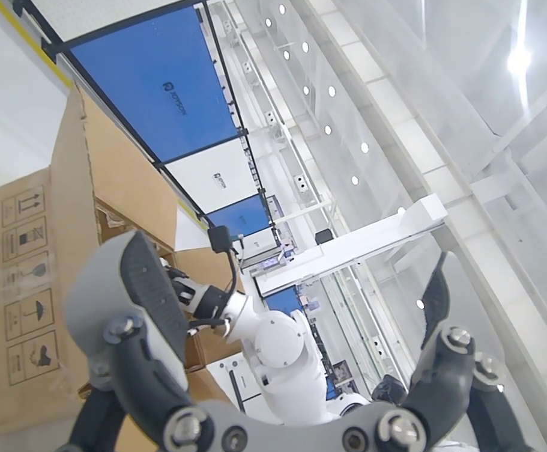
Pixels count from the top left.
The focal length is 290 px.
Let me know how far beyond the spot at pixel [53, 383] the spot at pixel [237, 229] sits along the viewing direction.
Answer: 4.86 meters
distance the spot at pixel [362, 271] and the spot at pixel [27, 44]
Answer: 6.75 meters
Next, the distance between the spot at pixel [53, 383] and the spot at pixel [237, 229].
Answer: 4.88 meters
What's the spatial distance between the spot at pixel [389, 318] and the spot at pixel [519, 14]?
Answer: 5.75 meters
